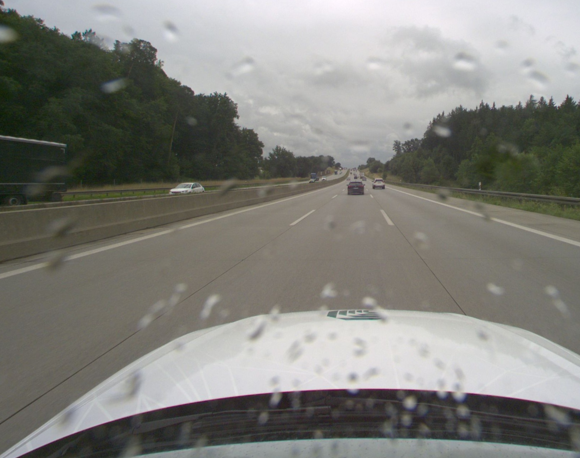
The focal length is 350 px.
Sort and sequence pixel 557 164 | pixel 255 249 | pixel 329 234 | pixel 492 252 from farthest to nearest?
pixel 557 164, pixel 329 234, pixel 255 249, pixel 492 252

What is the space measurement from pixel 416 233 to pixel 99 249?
790cm

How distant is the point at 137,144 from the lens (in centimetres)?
7364

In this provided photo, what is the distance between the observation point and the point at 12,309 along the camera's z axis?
5085mm

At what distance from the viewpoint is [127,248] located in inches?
359

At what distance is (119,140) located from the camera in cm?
6996

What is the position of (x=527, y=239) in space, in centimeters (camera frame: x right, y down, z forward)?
(597, 31, 792)

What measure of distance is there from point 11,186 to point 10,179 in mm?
506

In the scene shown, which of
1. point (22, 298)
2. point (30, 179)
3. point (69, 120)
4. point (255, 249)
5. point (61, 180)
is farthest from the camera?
point (69, 120)

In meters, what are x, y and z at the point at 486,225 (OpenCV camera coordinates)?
(6.52, -0.08, 10.64)

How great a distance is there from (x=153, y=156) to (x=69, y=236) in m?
79.1

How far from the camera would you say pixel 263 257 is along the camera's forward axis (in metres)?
7.35

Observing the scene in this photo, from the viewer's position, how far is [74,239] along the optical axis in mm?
10212

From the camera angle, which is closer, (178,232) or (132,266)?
(132,266)

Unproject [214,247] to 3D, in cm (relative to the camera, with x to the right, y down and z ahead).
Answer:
(-166, 36, 874)

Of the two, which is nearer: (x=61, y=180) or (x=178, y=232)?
(x=178, y=232)

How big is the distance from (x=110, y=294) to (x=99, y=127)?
73.1m

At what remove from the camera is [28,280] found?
6553 mm

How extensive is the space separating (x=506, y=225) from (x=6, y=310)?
463 inches

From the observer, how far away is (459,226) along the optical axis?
34.6 ft

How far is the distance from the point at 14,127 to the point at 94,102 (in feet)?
36.0

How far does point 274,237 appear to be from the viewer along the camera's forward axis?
32.2 feet

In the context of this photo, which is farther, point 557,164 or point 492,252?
point 557,164
